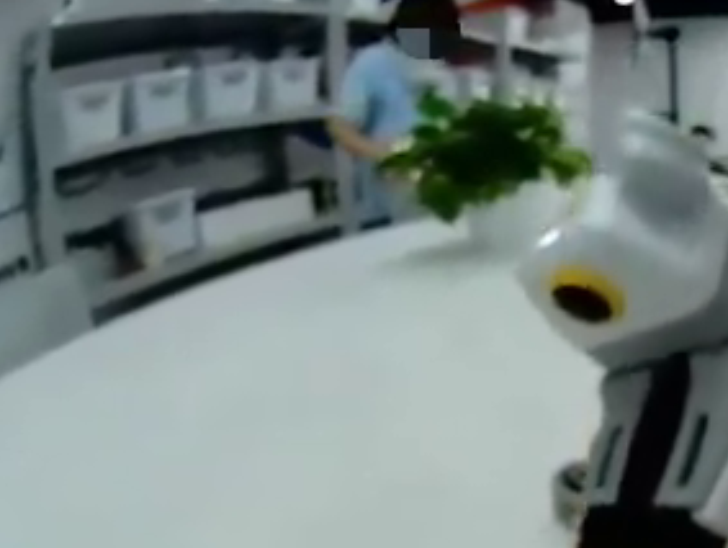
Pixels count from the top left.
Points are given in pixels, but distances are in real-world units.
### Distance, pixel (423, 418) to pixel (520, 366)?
12 cm.

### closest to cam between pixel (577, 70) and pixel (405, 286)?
Pixel (405, 286).

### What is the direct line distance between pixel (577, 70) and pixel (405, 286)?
440 cm.

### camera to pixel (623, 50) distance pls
451 cm.

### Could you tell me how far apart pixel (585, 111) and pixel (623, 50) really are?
77 cm.

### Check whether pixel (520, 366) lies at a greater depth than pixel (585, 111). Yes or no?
No.

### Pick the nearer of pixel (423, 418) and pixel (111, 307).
Pixel (423, 418).

